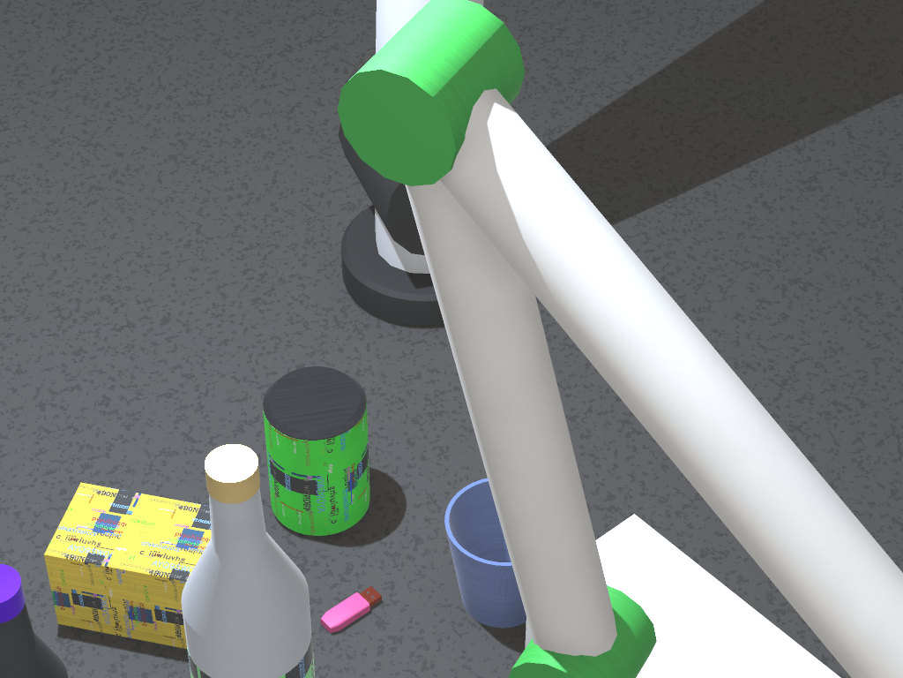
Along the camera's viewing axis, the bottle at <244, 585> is 115 centimeters out.
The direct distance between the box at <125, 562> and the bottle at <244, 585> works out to 23 centimeters.
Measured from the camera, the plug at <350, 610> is 141 centimeters away.
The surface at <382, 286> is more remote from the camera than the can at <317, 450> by 22 centimeters.
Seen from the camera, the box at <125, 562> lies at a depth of 135 centimeters.
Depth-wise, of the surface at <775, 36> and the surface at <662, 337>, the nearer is the surface at <662, 337>.
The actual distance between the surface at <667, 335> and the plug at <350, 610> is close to 58 centimeters.
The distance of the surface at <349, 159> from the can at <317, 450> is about 32 centimeters.
